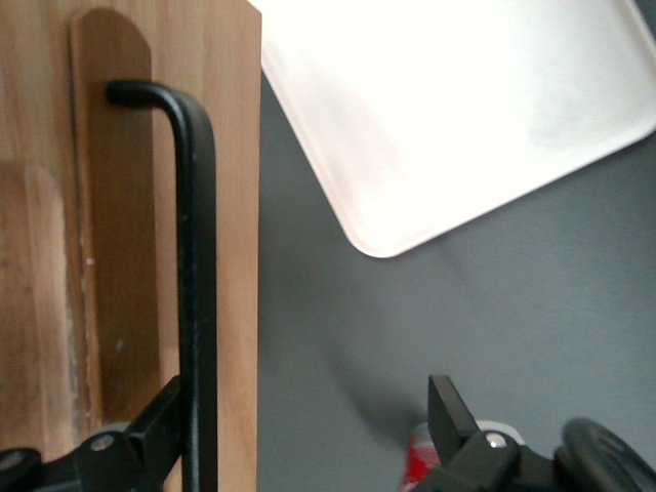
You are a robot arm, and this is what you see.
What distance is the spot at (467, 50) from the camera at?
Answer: about 33.3 cm
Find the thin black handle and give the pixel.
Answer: (196, 267)
